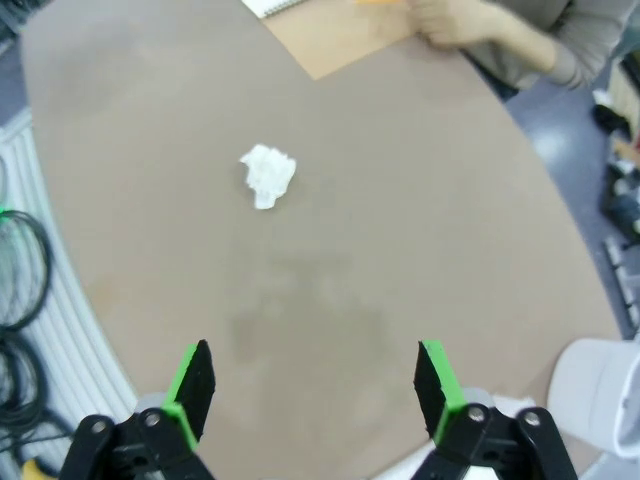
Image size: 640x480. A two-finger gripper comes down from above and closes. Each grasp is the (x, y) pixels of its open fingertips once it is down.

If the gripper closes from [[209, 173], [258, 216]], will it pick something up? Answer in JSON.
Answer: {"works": false, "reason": "misses"}

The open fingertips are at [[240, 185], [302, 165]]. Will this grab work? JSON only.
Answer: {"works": true}

